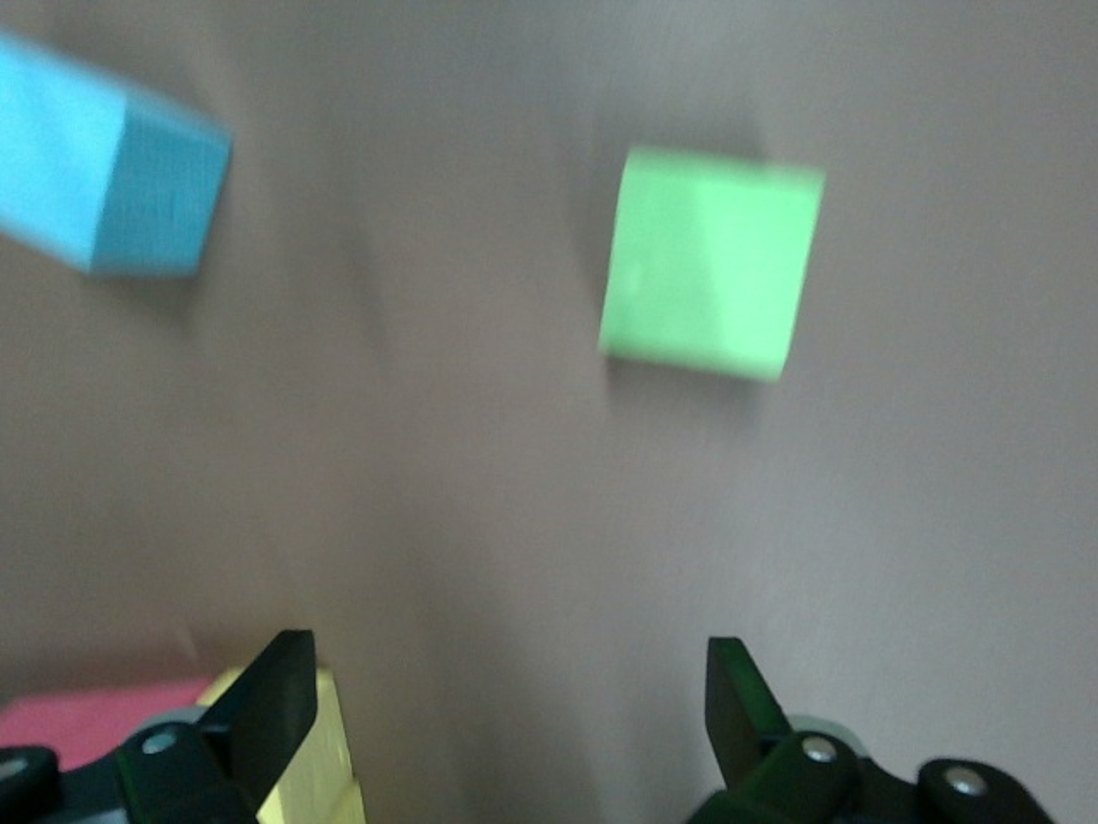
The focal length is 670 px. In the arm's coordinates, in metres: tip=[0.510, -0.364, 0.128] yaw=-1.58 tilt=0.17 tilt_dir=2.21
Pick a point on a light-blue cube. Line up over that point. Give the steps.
Light-blue cube: at (112, 172)
Where the gripper would land: (571, 503)
Gap right in the image ≈ -0.154 m
Gap up in the image ≈ 0.137 m
Image right, in the arm's axes = (cos(yaw), sin(yaw)) = (cos(-1.58), sin(-1.58)) = (-0.009, -1.000)
Image up, in the arm's axes = (-sin(yaw), cos(yaw)) = (1.000, -0.009)
Move = gap right * image right + gap up * image up = -0.154 * (-0.009, -1.000) + 0.137 * (1.000, -0.009) = (0.138, 0.153) m
New position = tip + move = (0.510, -0.364) + (0.138, 0.153) = (0.648, -0.211) m
Length of the move = sqrt(0.138^2 + 0.153^2) = 0.206 m
Lined up before moving (within 0.02 m)? 0.206 >= 0.02, so no
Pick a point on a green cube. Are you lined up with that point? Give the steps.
Green cube: at (711, 230)
Where the gripper would land: (571, 503)
Gap right in the image ≈ 0.052 m
Gap up in the image ≈ 0.110 m
Image right, in the arm's axes = (cos(yaw), sin(yaw)) = (cos(-1.58), sin(-1.58)) = (-0.009, -1.000)
Image up, in the arm's axes = (-sin(yaw), cos(yaw)) = (1.000, -0.009)
Move = gap right * image right + gap up * image up = 0.052 * (-0.009, -1.000) + 0.110 * (1.000, -0.009) = (0.110, -0.053) m
New position = tip + move = (0.510, -0.364) + (0.110, -0.053) = (0.620, -0.417) m
Length of the move = sqrt(0.110^2 + (-0.053)^2) = 0.122 m
Lined up (within 0.02 m)? 0.122 >= 0.02, so no
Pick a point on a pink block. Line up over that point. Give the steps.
Pink block: at (90, 721)
Where the gripper would land: (571, 503)
Gap right in the image ≈ -0.242 m
Gap up in the image ≈ -0.115 m
Image right, in the arm's axes = (cos(yaw), sin(yaw)) = (cos(-1.58), sin(-1.58)) = (-0.009, -1.000)
Image up, in the arm's axes = (-sin(yaw), cos(yaw)) = (1.000, -0.009)
Move = gap right * image right + gap up * image up = -0.242 * (-0.009, -1.000) + (-0.115) * (1.000, -0.009) = (-0.113, 0.243) m
New position = tip + move = (0.510, -0.364) + (-0.113, 0.243) = (0.397, -0.121) m
Length of the move = sqrt((-0.113)^2 + 0.243^2) = 0.268 m
Lined up before moving (within 0.02 m)? 0.268 >= 0.02, so no
